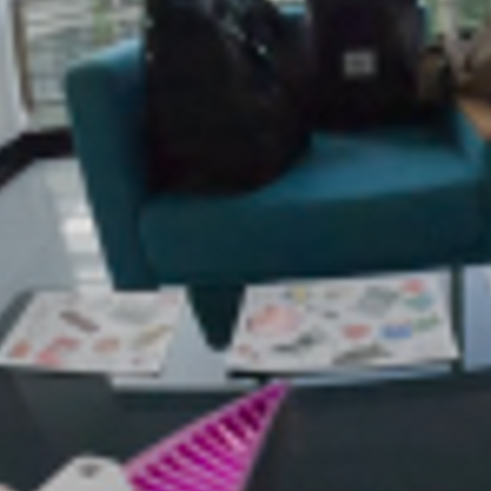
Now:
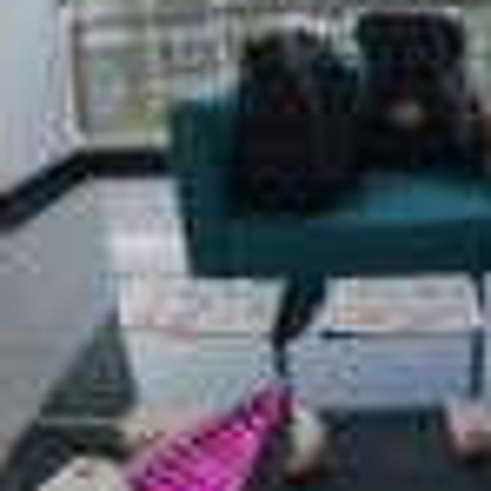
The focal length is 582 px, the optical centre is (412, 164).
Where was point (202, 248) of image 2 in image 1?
[117, 240]
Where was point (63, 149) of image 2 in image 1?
[8, 131]
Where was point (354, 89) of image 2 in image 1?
[295, 39]
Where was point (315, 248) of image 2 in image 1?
[249, 234]
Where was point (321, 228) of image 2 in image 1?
[253, 210]
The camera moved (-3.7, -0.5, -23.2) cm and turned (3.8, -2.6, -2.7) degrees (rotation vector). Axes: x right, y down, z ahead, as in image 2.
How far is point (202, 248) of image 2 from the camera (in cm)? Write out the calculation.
In image 1: (117, 240)
Lens distortion: too large to triangulate
Estimated depth: about 117.6 cm
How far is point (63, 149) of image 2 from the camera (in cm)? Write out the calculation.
In image 1: (8, 131)
Lens distortion: too large to triangulate
Estimated depth: about 294.4 cm
